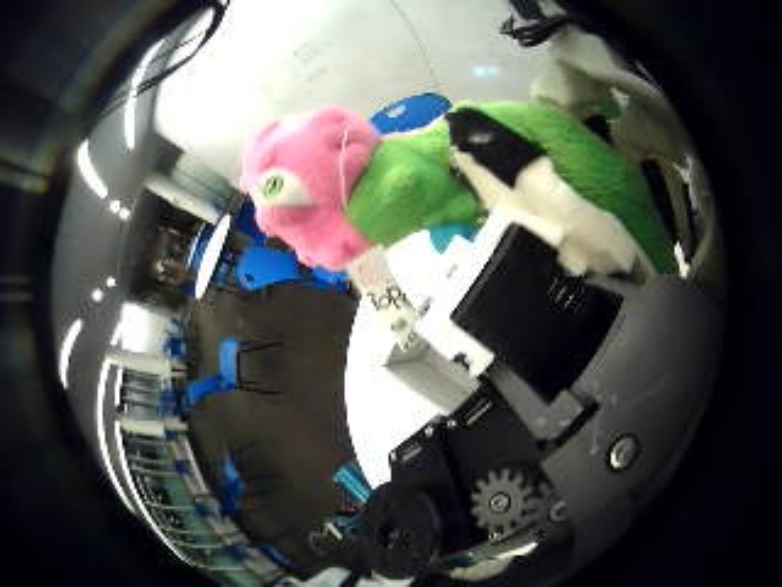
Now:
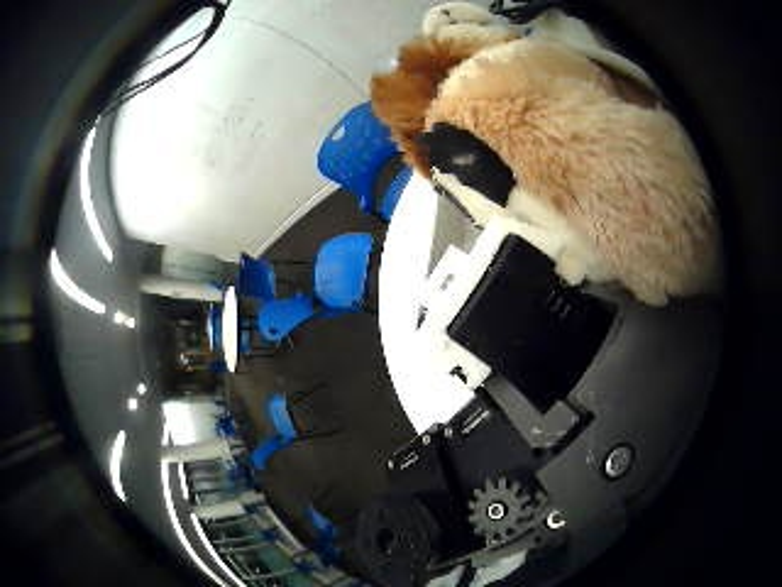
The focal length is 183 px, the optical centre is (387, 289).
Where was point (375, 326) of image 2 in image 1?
[352, 310]
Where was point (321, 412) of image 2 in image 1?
[267, 369]
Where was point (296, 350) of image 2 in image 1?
[267, 304]
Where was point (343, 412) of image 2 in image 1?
[288, 377]
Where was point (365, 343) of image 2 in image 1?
[334, 323]
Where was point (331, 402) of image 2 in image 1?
[280, 363]
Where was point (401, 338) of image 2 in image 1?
[371, 341]
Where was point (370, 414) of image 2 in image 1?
[312, 390]
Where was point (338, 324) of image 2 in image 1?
[316, 292]
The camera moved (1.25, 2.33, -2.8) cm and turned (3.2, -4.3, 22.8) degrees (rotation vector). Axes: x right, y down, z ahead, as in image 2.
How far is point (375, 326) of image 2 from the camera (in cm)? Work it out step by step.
In image 1: (352, 310)
Lens distortion: small
Corrected for the turn = (352, 310) rotated by (-3.2, 4.3, -22.8) degrees = (378, 329)
Parallax in x = 378 - 375 = 3 px, too small to triangulate
Depth by eye: about 157.3 cm
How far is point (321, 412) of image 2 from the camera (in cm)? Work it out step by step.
In image 1: (267, 369)
Lens distortion: too large to triangulate
Depth by eye: about 178.7 cm
